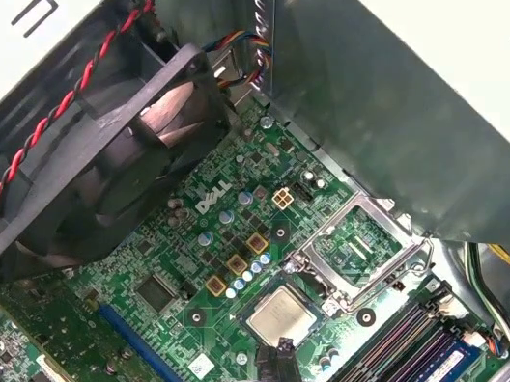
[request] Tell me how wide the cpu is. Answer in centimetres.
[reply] 3.5 centimeters wide.
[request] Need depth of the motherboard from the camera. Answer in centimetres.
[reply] Somewhere near 23.7 centimeters.
